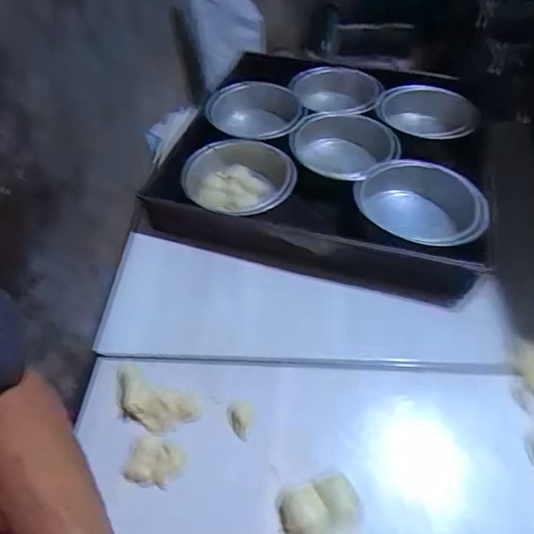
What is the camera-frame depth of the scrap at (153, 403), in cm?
41.5
